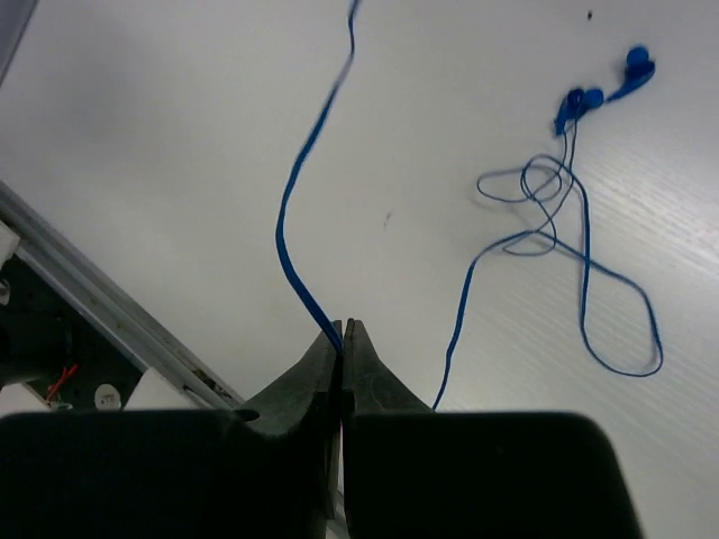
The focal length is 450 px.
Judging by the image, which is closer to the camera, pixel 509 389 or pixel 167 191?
pixel 509 389

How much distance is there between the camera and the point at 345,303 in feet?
1.11

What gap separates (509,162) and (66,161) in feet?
1.34

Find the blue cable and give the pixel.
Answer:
[290,190]

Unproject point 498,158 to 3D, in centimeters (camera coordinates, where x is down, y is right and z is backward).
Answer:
(-7.8, 9.4, -30.4)

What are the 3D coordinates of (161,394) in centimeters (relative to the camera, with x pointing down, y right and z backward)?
(10.8, -17.7, -38.9)

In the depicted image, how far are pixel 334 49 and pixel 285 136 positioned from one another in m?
0.08

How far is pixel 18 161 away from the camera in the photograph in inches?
17.58

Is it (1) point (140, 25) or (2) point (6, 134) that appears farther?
(2) point (6, 134)

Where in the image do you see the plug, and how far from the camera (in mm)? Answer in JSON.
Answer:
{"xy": [634, 81], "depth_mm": 274}

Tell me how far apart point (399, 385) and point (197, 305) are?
1.071 feet

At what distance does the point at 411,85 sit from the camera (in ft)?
1.06

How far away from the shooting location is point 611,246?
0.28 metres

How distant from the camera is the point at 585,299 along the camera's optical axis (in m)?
0.29

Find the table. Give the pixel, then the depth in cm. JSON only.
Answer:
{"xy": [562, 225], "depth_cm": 29.2}

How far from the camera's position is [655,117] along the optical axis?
275 mm

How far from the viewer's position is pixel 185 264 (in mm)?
384

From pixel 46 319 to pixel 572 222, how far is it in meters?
0.44

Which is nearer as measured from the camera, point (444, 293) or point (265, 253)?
point (444, 293)

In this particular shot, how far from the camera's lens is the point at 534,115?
0.974 ft
